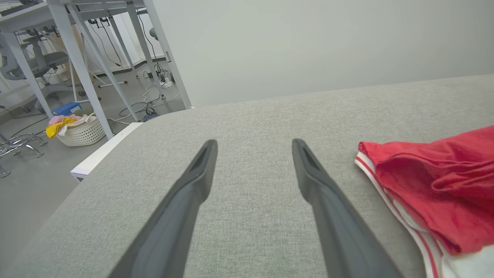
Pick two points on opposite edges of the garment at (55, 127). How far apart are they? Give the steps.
Real size: about 16.7 cm
Endpoints: (47, 134), (70, 117)
Size in pixels = sqrt((70 - 47)^2 + (134 - 117)^2) = 29 px
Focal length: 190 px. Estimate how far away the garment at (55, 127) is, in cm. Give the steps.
Distance from the camera = focal length * real size / size in pixels = 190 * 16.7 / 29 = 109.4 cm
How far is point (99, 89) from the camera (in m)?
2.315
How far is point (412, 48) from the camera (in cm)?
53.9
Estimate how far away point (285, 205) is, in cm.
20.1
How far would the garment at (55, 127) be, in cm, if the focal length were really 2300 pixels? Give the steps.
Distance from the camera = focal length * real size / size in pixels = 2300 * 16.7 / 29 = 1324.5 cm
